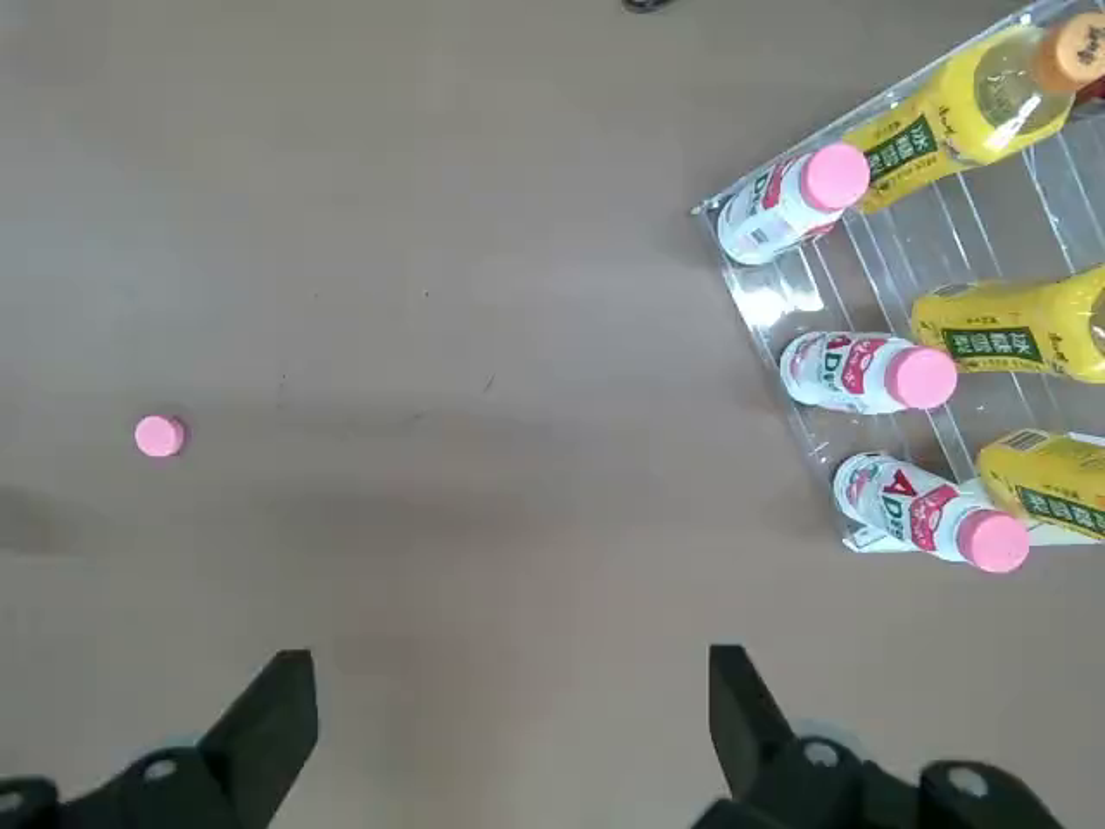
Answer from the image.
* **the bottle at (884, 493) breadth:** 5.1 cm
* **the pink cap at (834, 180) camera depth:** 40.2 cm
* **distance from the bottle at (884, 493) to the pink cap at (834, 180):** 25.5 cm
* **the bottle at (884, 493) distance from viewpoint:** 52.6 cm
